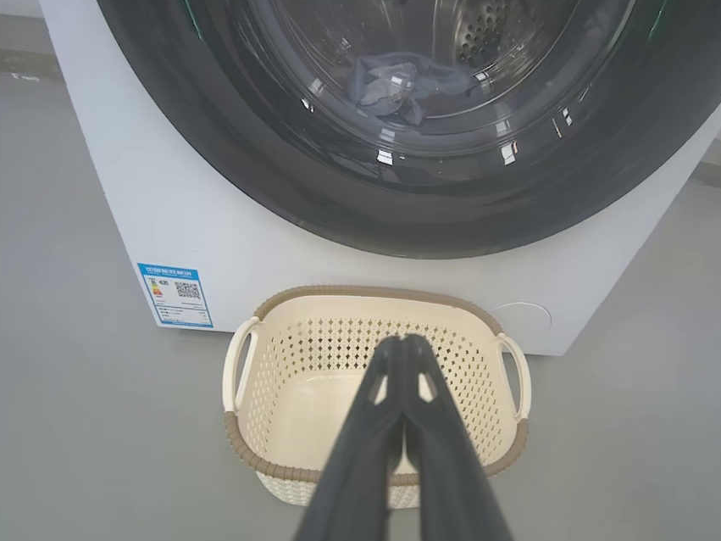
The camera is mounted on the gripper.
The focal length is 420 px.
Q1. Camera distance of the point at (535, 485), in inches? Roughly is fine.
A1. 18 in

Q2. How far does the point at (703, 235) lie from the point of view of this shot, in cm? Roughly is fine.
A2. 89 cm

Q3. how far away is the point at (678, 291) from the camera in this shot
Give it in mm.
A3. 734 mm

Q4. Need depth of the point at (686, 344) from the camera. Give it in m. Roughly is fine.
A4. 0.63 m

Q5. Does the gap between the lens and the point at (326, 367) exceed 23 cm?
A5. Yes

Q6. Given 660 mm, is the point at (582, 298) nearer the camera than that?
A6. Yes

